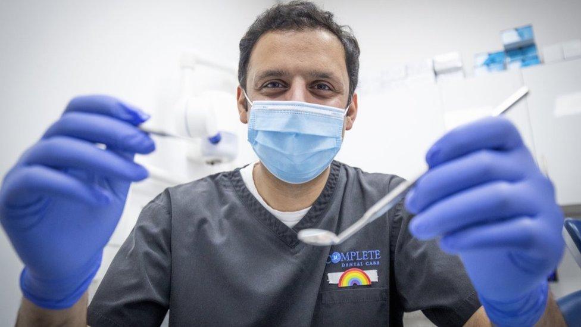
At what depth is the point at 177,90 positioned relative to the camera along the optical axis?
187cm

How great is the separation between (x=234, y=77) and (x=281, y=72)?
51.1 inches

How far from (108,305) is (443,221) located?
0.80 meters

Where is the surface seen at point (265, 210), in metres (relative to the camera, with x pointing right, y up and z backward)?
(-0.07, -0.14, -1.13)

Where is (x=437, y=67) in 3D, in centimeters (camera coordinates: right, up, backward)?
(92, 60, -245)

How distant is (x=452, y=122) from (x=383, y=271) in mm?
1520

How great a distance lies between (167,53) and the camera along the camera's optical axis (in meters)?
1.88

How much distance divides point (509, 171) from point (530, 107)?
194cm

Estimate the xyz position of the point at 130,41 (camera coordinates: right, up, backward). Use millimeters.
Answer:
(-674, 512, -1655)

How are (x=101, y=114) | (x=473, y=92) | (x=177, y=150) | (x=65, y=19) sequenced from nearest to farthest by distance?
1. (x=101, y=114)
2. (x=65, y=19)
3. (x=177, y=150)
4. (x=473, y=92)

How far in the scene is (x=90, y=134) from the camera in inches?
24.7

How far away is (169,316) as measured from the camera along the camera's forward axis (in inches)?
41.3

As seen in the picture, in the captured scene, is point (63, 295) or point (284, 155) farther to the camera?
point (284, 155)

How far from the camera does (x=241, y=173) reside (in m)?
1.26

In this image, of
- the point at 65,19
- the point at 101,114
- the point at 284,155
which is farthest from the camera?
the point at 65,19

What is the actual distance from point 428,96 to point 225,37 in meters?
1.29

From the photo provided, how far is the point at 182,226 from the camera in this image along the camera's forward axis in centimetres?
112

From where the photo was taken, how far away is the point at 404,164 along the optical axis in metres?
2.35

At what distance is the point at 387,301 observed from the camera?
1050 millimetres

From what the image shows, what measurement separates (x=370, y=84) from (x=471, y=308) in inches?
79.7

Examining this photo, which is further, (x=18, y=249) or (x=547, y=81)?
(x=547, y=81)

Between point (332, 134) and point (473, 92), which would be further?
point (473, 92)

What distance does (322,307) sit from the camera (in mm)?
1034
